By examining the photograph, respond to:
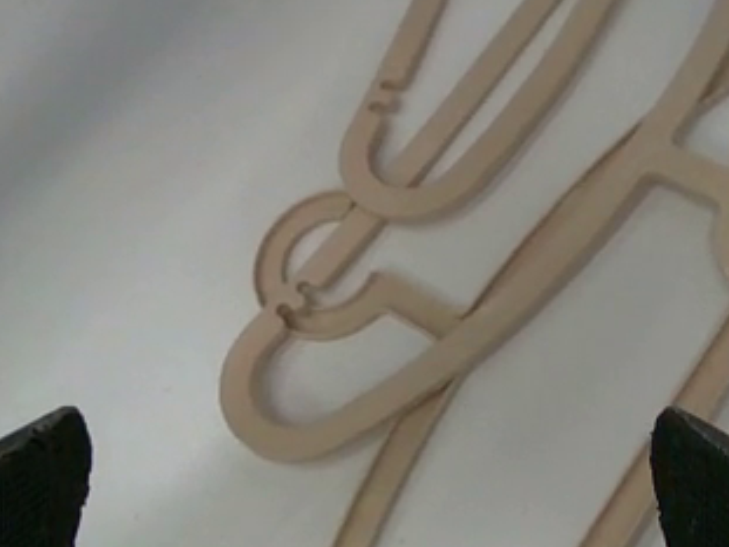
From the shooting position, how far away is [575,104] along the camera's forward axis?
17.43 inches

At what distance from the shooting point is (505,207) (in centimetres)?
43.3

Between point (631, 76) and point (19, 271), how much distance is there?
0.345 meters

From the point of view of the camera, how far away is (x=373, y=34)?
505 millimetres

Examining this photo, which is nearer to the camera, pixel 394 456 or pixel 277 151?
pixel 394 456

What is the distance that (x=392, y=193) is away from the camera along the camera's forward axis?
0.449 metres

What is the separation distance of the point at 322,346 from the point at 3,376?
184 millimetres

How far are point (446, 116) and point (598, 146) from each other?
79mm

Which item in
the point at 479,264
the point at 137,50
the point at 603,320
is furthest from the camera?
the point at 137,50

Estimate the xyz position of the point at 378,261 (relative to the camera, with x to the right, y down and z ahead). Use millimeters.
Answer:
(7, -5, 443)

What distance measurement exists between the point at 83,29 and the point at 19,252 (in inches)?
6.13

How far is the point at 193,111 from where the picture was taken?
52.7 centimetres

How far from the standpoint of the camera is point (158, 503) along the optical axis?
0.430 m

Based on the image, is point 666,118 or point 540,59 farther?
point 540,59

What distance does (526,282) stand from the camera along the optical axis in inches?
15.87

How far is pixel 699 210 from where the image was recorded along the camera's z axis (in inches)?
15.71

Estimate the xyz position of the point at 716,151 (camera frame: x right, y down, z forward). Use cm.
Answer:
(15.8, -5.5, 40.9)
